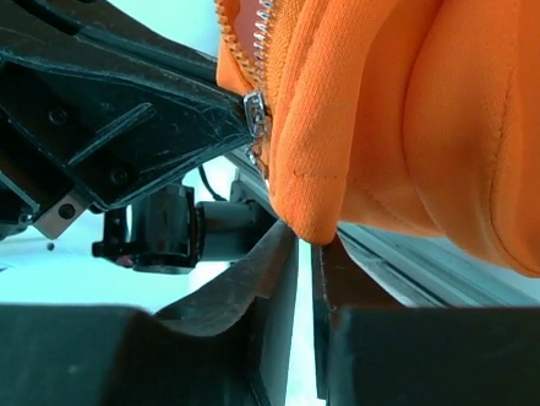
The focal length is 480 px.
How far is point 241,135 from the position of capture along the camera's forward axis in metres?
0.144

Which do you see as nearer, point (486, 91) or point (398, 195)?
point (486, 91)

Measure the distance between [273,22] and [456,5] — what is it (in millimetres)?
43

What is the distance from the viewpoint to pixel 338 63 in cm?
9.6

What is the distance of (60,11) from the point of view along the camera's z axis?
0.552ft

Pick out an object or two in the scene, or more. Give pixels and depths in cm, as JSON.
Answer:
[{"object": "jacket", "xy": [508, 59], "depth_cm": 10.6}]

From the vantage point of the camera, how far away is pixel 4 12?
6.42 inches

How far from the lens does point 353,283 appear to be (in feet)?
0.297

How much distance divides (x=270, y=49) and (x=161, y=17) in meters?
0.651

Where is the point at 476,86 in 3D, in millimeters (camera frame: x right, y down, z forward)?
(49, -28, 108)

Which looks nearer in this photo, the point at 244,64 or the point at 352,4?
the point at 352,4

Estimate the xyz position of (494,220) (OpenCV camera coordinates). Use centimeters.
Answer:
(5.9, 0.5, 12.1)

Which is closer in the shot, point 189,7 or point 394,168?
point 394,168

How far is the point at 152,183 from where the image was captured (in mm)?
183

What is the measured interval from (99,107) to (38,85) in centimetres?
2.6

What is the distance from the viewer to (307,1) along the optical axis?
9.7 cm

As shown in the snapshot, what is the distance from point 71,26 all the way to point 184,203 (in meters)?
0.310

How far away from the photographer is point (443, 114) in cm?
11.4
